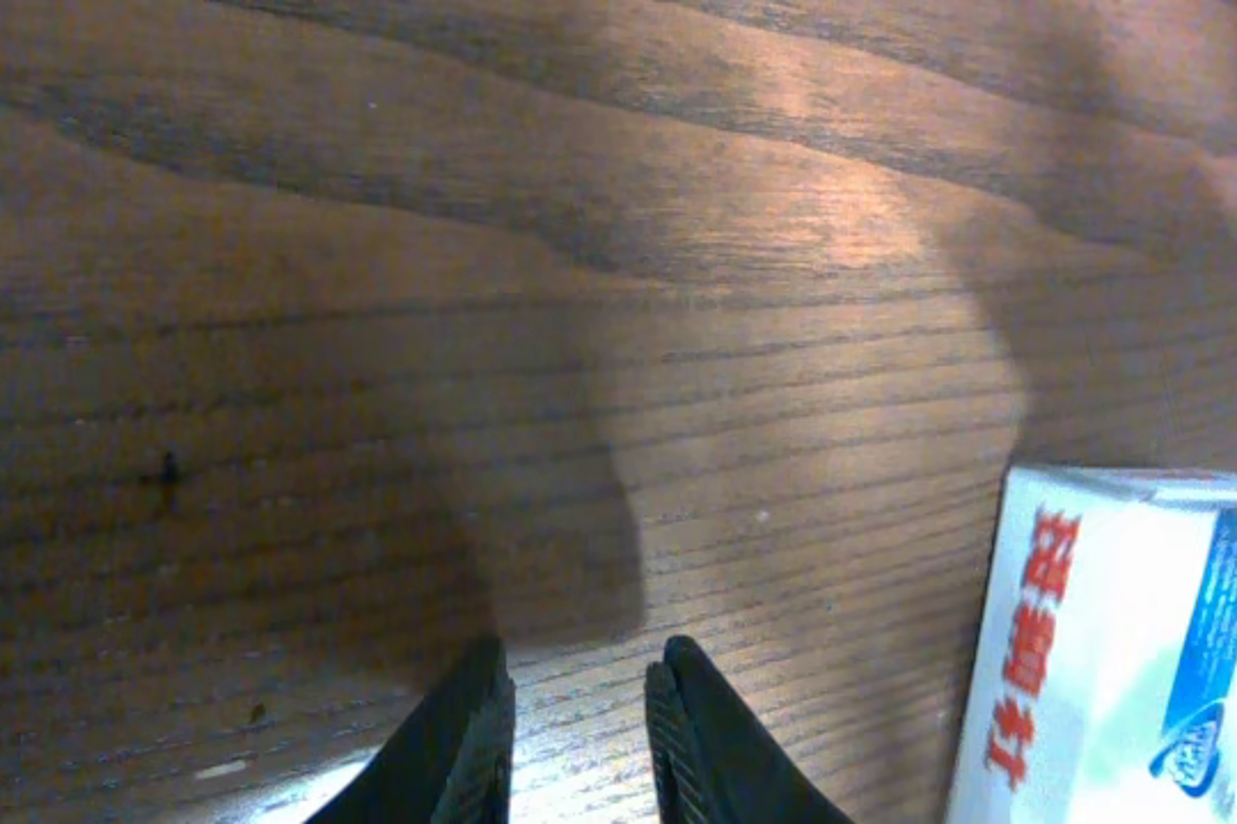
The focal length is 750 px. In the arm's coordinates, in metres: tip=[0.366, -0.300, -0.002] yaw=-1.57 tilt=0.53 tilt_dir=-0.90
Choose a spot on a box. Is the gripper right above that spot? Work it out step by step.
Box: pixel (1144, 584)
Going straight down, the gripper lands at: (546, 651)
Error right in the picture: about 0.084 m
Error up in the picture: about 0.007 m
Picture right, in the arm's axes = (cos(yaw), sin(yaw)) = (cos(-1.57), sin(-1.57)) = (0.001, -1.000)
Picture up, in the arm's axes = (-sin(yaw), cos(yaw)) = (1.000, 0.001)
Move = error right * picture right + error up * picture up = 0.084 * (0.001, -1.000) + 0.007 * (1.000, 0.001) = (0.007, -0.084) m
New position = tip + move = (0.366, -0.300) + (0.007, -0.084) = (0.373, -0.384) m
Length of the move = sqrt(0.007^2 + (-0.084)^2) = 0.084 m
Lined up (within 0.02 m)? 0.084 >= 0.02, so no
